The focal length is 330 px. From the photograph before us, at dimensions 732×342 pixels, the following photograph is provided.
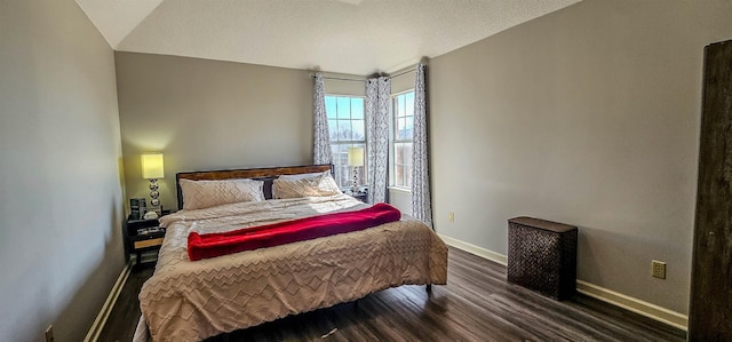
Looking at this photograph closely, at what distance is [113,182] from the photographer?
3209 millimetres

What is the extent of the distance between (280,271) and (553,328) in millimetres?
1894

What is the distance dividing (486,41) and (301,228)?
108 inches

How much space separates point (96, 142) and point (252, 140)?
1.88 m

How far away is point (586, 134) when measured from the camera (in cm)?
273

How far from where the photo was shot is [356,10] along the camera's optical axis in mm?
3660

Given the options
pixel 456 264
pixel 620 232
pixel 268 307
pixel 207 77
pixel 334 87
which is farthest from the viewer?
pixel 334 87

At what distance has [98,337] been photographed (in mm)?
2287

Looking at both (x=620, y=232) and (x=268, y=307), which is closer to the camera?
(x=268, y=307)

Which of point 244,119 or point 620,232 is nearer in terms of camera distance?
point 620,232

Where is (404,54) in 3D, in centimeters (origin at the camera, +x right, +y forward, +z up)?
(51, 441, 156)

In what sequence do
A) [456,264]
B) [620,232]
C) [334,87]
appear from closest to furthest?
[620,232], [456,264], [334,87]

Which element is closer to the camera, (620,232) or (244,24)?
(620,232)

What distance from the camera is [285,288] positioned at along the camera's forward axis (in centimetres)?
220

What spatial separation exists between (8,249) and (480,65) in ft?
12.6

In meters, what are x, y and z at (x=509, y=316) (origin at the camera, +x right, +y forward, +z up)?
(1.06, 2.45, -1.08)

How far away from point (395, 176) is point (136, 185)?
3.41m

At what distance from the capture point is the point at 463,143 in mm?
3906

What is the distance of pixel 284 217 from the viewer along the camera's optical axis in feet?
9.89

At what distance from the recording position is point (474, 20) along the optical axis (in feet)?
10.8

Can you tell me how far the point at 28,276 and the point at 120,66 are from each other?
114 inches

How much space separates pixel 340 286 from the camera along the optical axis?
2.40m

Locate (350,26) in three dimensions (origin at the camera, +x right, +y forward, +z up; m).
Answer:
(-0.18, 3.93, 1.71)
